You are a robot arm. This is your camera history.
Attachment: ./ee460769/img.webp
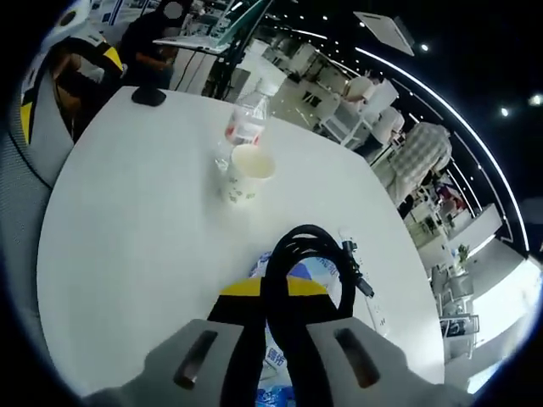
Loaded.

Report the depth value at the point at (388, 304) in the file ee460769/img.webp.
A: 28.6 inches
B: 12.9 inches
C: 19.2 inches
B
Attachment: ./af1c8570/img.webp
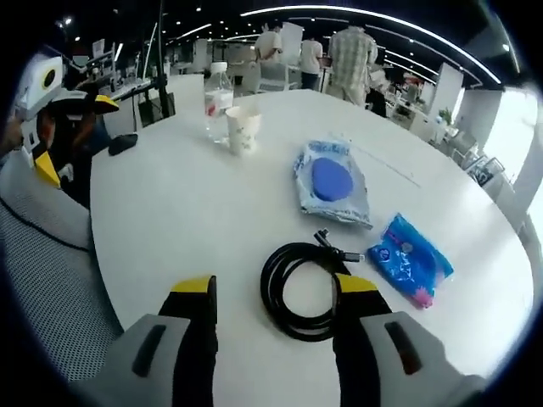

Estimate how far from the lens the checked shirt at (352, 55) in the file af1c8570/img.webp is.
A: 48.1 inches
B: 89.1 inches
A
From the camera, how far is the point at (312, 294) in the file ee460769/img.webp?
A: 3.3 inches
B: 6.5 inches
A
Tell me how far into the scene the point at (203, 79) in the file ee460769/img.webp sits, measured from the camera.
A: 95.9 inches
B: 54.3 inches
B
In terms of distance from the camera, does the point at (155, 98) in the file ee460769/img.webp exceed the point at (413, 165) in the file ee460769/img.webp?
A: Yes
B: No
B
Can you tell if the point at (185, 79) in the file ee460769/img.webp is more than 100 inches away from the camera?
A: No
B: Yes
A
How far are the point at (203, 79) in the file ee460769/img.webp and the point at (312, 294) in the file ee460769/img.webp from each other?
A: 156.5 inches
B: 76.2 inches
B
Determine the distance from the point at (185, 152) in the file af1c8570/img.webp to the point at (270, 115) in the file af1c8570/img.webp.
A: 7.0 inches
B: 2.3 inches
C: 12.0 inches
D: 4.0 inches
C
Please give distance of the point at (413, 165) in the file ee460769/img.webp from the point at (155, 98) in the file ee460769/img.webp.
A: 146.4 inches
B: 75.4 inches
B
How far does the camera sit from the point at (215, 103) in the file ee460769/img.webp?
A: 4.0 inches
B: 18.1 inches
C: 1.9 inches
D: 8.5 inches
B
